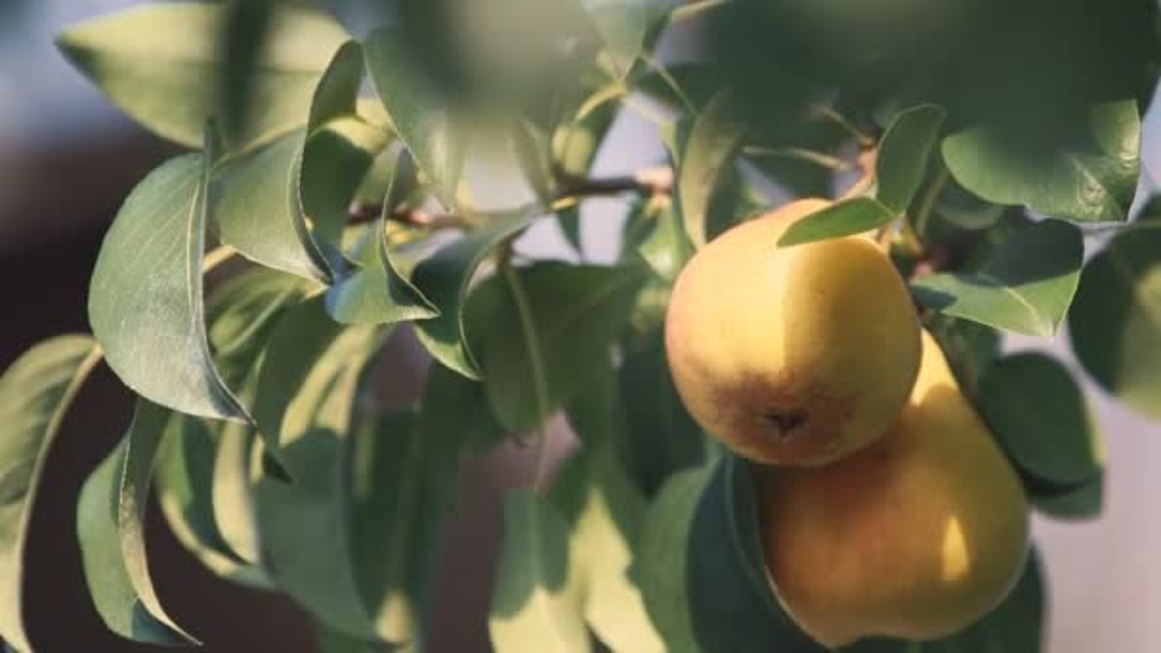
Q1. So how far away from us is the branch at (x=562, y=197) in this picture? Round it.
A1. 0.62 m

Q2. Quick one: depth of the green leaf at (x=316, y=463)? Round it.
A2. 0.65 m

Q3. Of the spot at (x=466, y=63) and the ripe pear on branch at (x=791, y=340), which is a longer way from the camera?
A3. the ripe pear on branch at (x=791, y=340)

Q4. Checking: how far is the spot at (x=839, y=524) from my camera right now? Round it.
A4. 0.54 m

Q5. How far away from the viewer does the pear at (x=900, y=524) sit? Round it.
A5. 0.53 m

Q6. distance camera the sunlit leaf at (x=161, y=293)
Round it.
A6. 0.51 m

